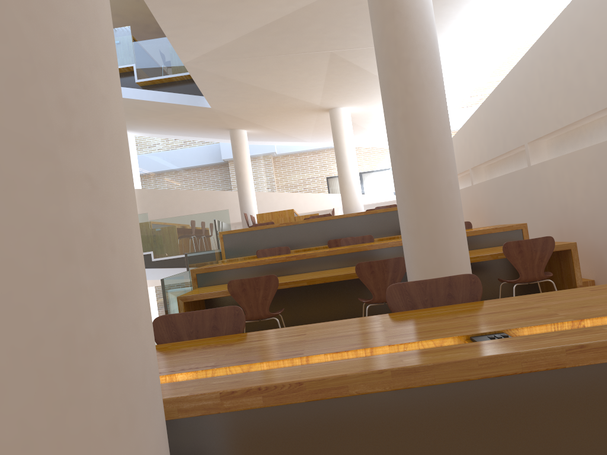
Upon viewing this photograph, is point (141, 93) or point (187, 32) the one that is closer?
point (187, 32)

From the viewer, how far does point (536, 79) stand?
17.9 feet

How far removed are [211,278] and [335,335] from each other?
3467 mm

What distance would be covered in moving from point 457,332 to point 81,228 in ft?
3.41

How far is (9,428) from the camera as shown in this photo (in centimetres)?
76

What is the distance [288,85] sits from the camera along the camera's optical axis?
8723 millimetres

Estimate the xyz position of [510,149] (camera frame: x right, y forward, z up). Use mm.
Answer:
(2529, 6435, 954)

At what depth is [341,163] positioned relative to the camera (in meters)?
10.6

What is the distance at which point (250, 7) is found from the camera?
550cm

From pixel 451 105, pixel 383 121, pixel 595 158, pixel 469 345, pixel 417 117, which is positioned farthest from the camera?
pixel 383 121

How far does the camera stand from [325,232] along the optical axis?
778 centimetres

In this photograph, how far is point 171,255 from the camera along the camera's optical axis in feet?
34.1

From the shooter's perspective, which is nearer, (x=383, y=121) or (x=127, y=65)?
(x=127, y=65)

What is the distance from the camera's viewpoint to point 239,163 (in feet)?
42.7

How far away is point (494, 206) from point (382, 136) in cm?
686

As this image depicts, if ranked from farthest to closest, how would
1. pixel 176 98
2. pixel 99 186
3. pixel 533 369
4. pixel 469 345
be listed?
1. pixel 176 98
2. pixel 469 345
3. pixel 533 369
4. pixel 99 186

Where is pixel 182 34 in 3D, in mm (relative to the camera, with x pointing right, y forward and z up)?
(-1399, 6067, 2227)

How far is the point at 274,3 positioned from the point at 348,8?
2.80 ft

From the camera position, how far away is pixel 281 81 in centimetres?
844

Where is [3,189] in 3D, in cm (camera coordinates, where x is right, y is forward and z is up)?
(-44, 77, 6)

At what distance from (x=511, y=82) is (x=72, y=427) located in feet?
20.7

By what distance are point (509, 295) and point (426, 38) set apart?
2.58 metres

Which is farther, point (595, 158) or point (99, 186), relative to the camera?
point (595, 158)
